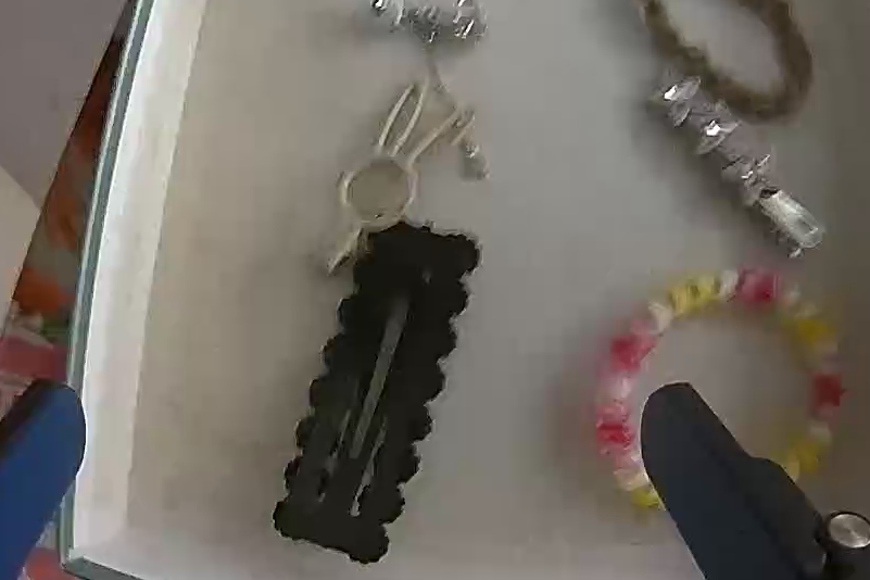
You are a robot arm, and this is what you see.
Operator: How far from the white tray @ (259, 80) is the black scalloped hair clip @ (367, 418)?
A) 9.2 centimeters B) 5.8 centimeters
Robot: A
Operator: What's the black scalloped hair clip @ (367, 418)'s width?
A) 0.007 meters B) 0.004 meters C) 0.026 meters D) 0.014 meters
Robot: C
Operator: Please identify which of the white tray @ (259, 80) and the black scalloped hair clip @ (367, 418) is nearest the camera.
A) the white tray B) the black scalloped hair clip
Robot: B
